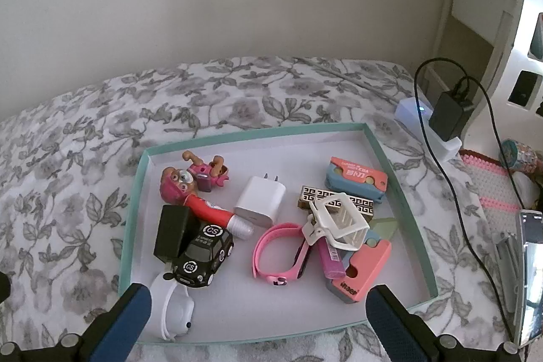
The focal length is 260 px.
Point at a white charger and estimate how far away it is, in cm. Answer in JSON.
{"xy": [259, 200], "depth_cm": 25.3}
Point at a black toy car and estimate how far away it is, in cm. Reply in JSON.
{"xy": [194, 269], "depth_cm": 20.3}
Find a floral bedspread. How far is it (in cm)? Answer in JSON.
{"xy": [39, 210], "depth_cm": 30.9}
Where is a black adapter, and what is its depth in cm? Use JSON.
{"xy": [452, 113], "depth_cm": 25.0}
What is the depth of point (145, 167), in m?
0.303
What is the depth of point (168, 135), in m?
0.344
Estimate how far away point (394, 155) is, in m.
0.311
